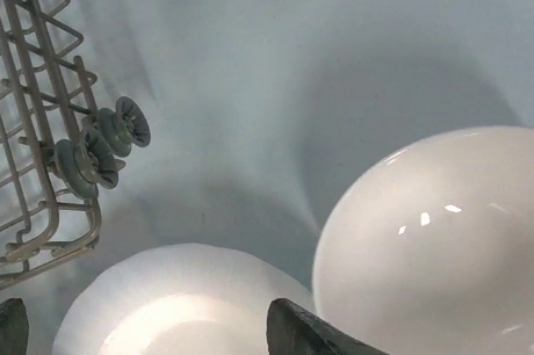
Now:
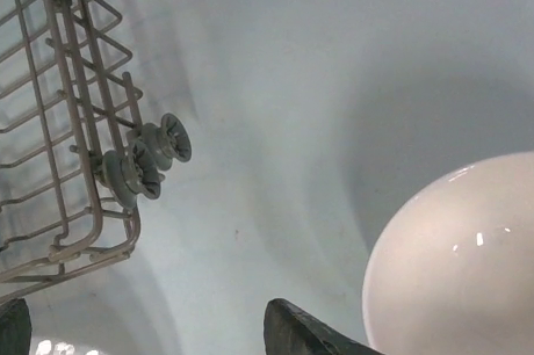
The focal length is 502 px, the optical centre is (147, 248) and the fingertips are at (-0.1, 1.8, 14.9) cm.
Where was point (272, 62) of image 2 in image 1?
[227, 38]
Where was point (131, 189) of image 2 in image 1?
[87, 179]
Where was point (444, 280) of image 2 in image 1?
[393, 258]
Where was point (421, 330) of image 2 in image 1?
[373, 309]
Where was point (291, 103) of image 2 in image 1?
[247, 81]
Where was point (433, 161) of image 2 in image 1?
[381, 139]
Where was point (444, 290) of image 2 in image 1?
[393, 269]
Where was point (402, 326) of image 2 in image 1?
[353, 305]
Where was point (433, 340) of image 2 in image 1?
[385, 319]
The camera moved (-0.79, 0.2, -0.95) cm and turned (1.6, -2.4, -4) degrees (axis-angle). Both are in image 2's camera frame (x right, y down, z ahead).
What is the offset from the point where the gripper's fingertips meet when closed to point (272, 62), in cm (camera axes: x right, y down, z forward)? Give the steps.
Match in image 1: (227, 38)
Lens distortion: small
Corrected for the turn = (227, 38) rotated by (-1.6, 2.4, 4) degrees = (262, 59)
Shift in x = 262 − 272 = -10 px
Pixels from centre = 262 − 147 = 115 px
Depth = (focal length × move right − pixels from centre × move ahead) ÷ shift = (502 × (-0.79) − 115 × (-0.95)) ÷ (-10) = (-396.58 − (-109.25)) ÷ (-10) = -287.33 ÷ (-10) = 28.7 cm
Right of the camera = (x − centre x) × depth ÷ focal length = (272 − 147) × 28.7 ÷ 502 = 7.1 cm
Down from the camera = (y − centre y) × depth ÷ focal length = (62 − 248) × 28.7 ÷ 502 = -10.6 cm
Offset = (right, down, depth) − fingertips = (7.1, -10.6, 28.7) − (-0.1, 1.8, 14.9) = (7.2, -12.4, 13.8) cm
Is that point where the fingertips would close? no
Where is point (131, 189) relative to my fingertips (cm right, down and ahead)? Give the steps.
Match in image 1: (87, 179)
Lens distortion: small
Corrected for the turn = (87, 179) rotated by (-1.6, 2.4, 4) degrees = (113, 190)
Shift in x = 113 − 131 = -18 px
Pixels from centre = 113 − 147 = -34 px
Depth = (focal length × move right − pixels from centre × move ahead) ÷ shift = (502 × (-0.79) − (-34) × (-0.95)) ÷ (-18) = (-396.58 − 32.3) ÷ (-18) = -428.88 ÷ (-18) = 23.8 cm
Right of the camera = (x − centre x) × depth ÷ focal length = (131 − 147) × 23.8 ÷ 502 = -0.8 cm
Down from the camera = (y − centre y) × depth ÷ focal length = (189 − 248) × 23.8 ÷ 502 = -2.8 cm
Offset = (right, down, depth) − fingertips = (-0.8, -2.8, 23.8) − (-0.1, 1.8, 14.9) = (-0.7, -4.6, 8.9) cm
Is that point where the fingertips would close? no
